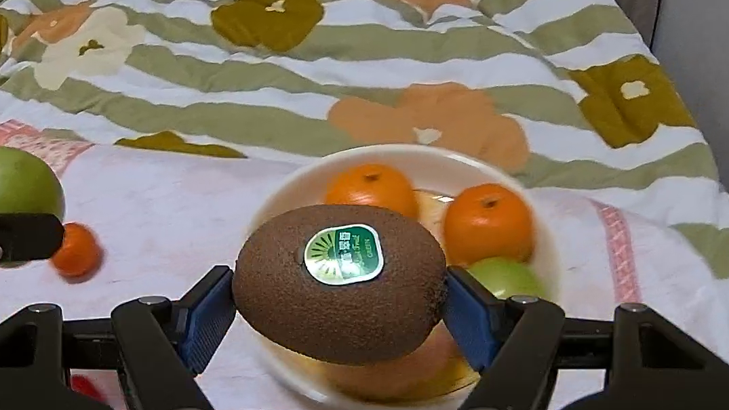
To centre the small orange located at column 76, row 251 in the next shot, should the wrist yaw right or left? left
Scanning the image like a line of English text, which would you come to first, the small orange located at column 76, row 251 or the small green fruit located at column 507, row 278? the small orange
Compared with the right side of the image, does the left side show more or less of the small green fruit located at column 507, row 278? less
